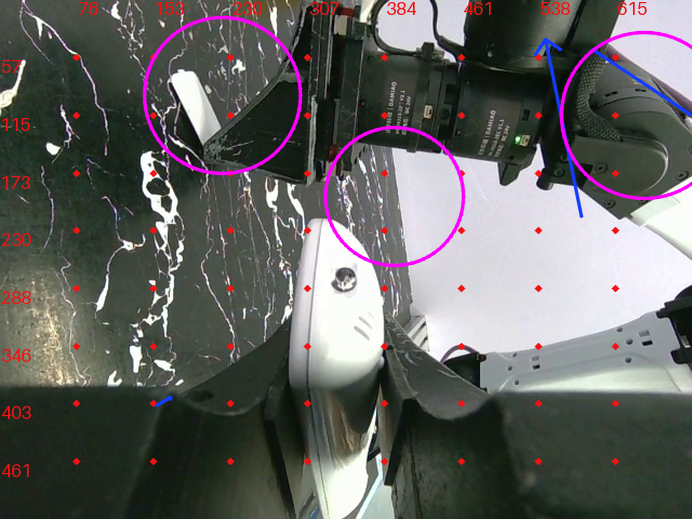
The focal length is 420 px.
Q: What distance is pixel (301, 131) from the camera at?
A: Approximately 260 millimetres.
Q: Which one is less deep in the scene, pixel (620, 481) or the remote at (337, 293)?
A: Pixel (620, 481).
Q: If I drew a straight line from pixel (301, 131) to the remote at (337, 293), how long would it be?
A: Approximately 195 millimetres.
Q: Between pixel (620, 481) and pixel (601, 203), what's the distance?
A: Approximately 270 millimetres.
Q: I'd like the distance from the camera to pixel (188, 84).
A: Approximately 284 millimetres.
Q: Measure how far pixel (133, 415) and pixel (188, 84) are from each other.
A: Approximately 299 millimetres.
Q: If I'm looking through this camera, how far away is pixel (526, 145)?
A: Approximately 248 millimetres.
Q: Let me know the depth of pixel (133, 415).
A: Approximately 33 millimetres.
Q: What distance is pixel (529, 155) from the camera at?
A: Approximately 256 millimetres.
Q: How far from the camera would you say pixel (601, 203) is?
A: Approximately 257 millimetres.
